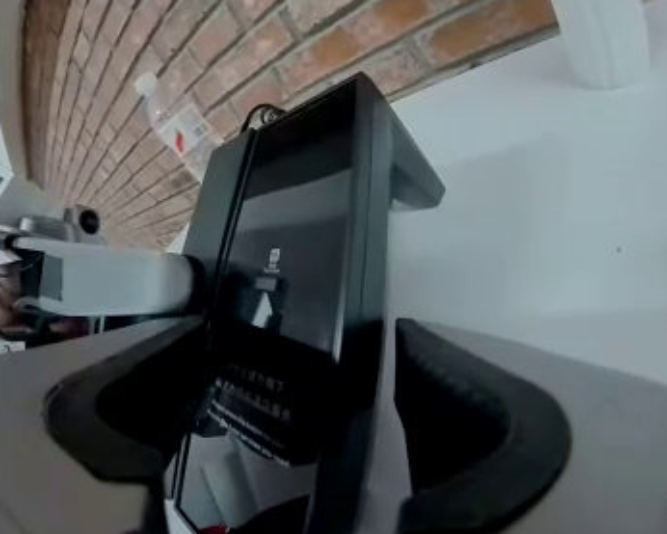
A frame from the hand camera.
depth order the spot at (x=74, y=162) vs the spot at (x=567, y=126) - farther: The spot at (x=74, y=162).
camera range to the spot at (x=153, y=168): 67.5 centimetres.
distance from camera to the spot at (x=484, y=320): 12.9 centimetres.
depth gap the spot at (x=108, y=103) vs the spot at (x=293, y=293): 40.6 centimetres.
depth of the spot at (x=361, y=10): 24.7 centimetres.
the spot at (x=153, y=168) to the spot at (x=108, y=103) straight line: 21.5 centimetres.
